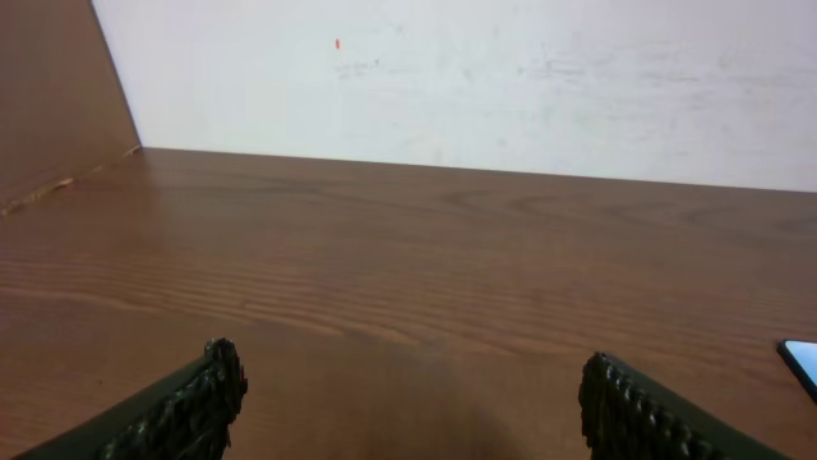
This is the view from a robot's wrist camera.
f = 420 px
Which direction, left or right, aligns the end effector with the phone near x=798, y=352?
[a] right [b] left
a
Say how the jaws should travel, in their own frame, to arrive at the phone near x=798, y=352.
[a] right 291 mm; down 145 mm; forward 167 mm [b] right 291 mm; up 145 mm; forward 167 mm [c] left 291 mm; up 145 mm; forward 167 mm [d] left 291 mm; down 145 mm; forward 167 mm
a
